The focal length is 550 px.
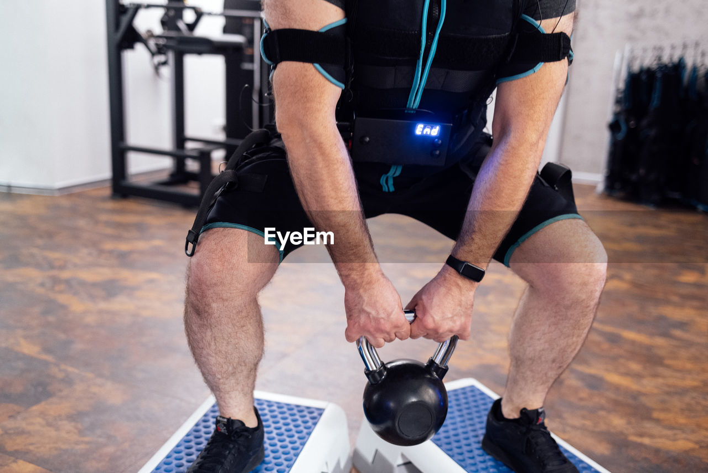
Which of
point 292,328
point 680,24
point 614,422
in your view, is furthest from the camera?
point 680,24

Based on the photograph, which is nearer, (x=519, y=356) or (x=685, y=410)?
(x=519, y=356)

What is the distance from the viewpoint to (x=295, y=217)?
1112 millimetres

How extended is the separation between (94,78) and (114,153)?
65 centimetres

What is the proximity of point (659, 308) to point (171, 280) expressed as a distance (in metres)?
2.08

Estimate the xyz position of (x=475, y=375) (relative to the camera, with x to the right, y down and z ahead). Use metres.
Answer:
(0.37, 0.43, 1.70)

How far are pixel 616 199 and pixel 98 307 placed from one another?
14.3ft

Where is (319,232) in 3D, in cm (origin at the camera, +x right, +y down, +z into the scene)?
(-7, -1, 109)

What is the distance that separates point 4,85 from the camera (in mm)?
3725

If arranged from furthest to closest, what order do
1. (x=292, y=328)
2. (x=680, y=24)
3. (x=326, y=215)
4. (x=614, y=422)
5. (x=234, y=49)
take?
(x=680, y=24)
(x=234, y=49)
(x=292, y=328)
(x=614, y=422)
(x=326, y=215)

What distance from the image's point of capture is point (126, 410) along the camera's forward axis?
1.43 metres

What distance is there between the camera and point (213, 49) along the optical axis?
3.49m

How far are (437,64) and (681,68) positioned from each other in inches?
169

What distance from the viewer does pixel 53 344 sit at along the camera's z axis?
1.75 m

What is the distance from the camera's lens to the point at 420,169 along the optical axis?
3.84ft

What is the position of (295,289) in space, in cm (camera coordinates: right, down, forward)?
(-25, 22, 234)

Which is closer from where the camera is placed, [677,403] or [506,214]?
[506,214]

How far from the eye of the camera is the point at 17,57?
3.64 meters

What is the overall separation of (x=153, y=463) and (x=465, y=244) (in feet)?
2.45

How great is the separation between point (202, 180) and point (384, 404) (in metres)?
2.87

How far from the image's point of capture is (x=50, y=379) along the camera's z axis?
61.0 inches

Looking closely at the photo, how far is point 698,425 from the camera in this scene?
58.5 inches

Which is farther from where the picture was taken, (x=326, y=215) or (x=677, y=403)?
(x=677, y=403)
